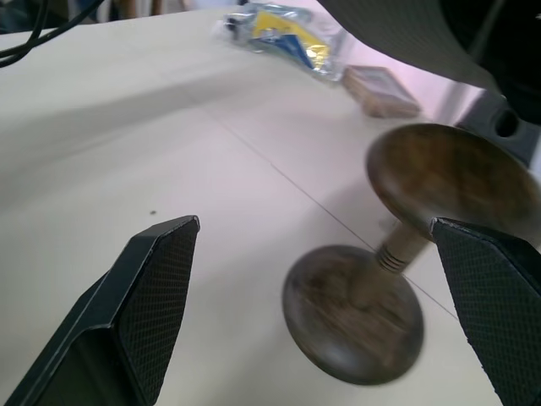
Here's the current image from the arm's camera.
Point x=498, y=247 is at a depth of 2.9 in.
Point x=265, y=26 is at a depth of 25.1 in.
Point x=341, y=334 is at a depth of 9.8 in.
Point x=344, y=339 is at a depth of 9.7 in.
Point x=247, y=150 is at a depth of 16.6 in.
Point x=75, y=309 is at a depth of 2.4 in.
